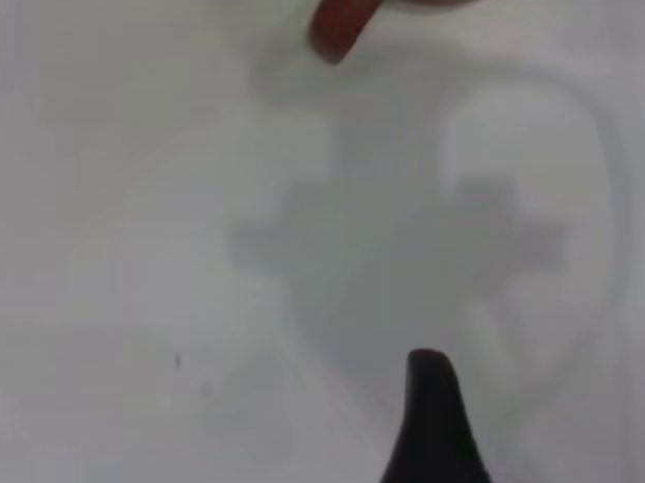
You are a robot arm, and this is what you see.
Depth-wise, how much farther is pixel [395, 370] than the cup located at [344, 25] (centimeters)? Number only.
5.4

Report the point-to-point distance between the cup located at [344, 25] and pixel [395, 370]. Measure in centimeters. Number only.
17.1

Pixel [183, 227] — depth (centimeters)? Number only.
32.7

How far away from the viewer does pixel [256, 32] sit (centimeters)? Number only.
30.3

